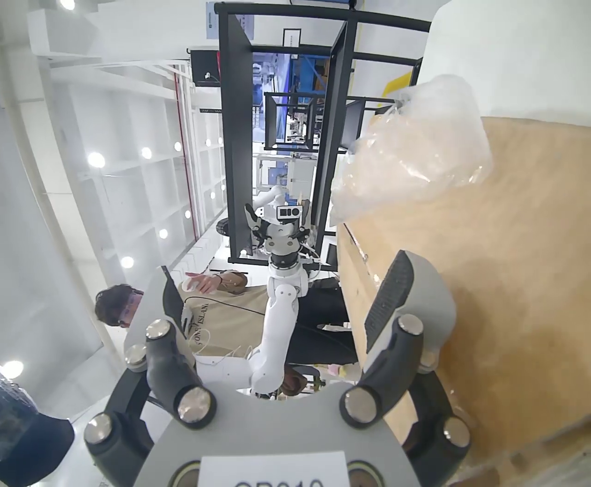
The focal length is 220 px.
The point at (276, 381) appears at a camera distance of 587 millimeters.
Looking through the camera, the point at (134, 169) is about 4318 millimeters away.
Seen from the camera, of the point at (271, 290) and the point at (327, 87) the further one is the point at (327, 87).
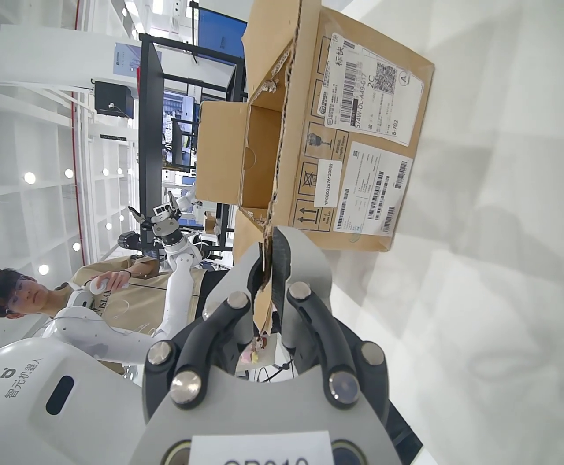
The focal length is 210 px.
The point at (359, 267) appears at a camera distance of 350 millimeters.
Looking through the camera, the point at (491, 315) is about 180 millimeters away.
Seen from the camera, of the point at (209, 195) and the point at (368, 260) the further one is the point at (209, 195).
